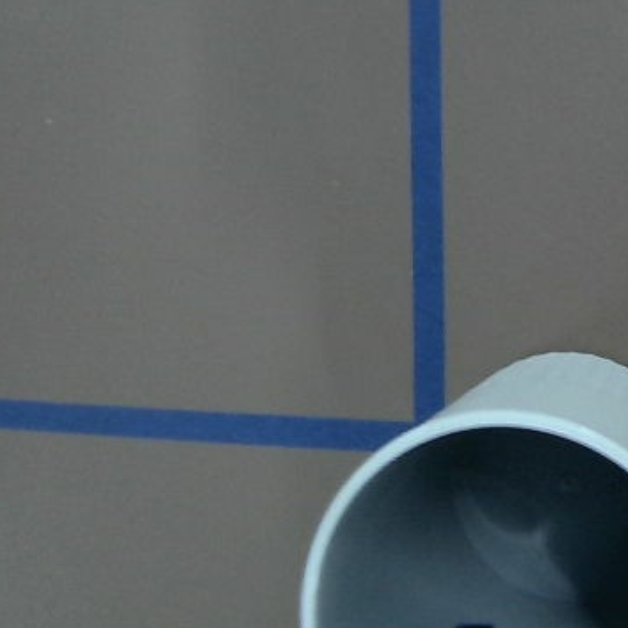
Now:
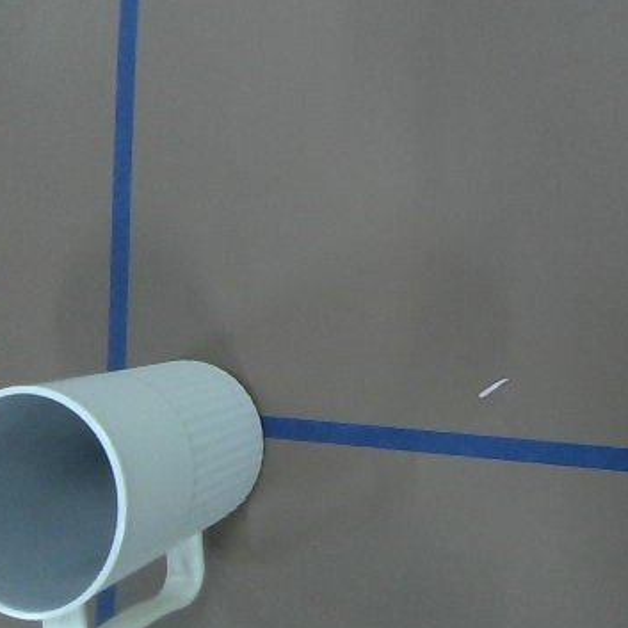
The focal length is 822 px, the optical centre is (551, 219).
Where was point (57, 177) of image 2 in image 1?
[318, 75]
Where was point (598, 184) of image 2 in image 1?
out of view
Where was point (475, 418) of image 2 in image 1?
out of view
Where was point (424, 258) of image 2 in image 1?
out of view
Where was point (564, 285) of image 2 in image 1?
out of view
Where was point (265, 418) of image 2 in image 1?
out of view
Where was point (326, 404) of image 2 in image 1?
out of view
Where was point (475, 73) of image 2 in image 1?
out of view
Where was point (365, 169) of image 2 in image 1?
out of view
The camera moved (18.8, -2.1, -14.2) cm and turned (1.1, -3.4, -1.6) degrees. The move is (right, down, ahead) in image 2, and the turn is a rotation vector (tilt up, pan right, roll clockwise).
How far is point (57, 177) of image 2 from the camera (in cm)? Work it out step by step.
Match in image 1: (318, 75)
Lens distortion: small
With the camera's turn undone = (318, 75) rotated by (-1.1, 3.4, 1.6) degrees = (374, 88)
Disparity in x = 374 − 57 = 317 px
Pixels from centre = 374 − 551 = -177 px
Depth = (focal length × move right − pixels from centre × move ahead) / disparity = (822 × 18.8 − (-177) × (-14.2)) / 317 = (15453.6 − 2513.4) / 317 = 12940.2 / 317 = 40.8 cm
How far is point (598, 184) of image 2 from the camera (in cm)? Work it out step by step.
Match in image 1: out of view, so can't triangulate
Depth by eye ≈ 35.4 cm
